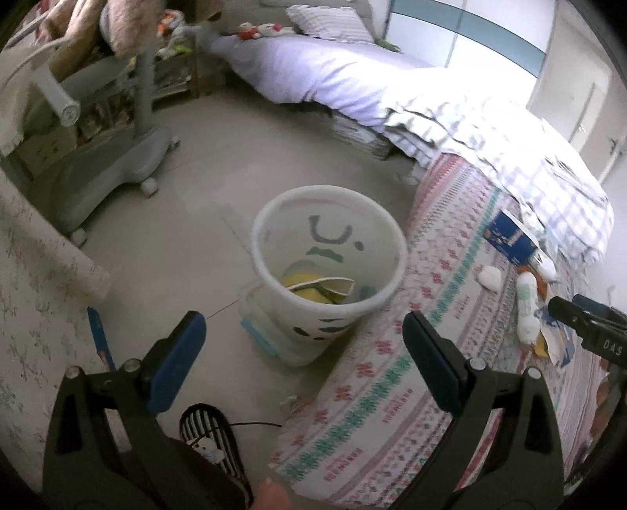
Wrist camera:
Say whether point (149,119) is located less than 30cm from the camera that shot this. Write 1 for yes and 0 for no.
0
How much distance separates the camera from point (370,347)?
The depth is 20.2cm.
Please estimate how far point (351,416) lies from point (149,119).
They're about 102.3cm apart.
